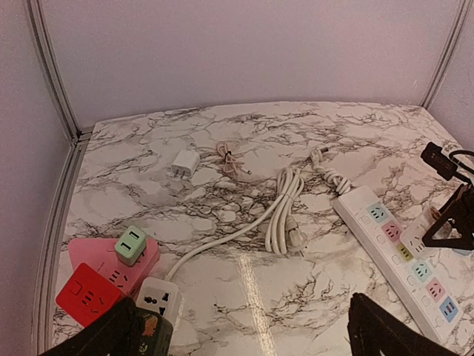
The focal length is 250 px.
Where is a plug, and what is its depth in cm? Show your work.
Position in the image: (187, 161)
Opposite edges: (180, 174), (191, 151)
Apparent size = sqrt((191 - 180)**2 + (174 - 151)**2) = 25 px
Actual size ~ 4.8 cm
Distance from the camera = focal length * actual size / apparent size = 250 * 4.8 / 25 = 48.0 cm
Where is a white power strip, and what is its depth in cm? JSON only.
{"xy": [426, 298], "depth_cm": 27.8}
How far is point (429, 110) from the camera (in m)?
0.775
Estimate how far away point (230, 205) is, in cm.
41.8
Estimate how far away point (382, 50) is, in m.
0.589
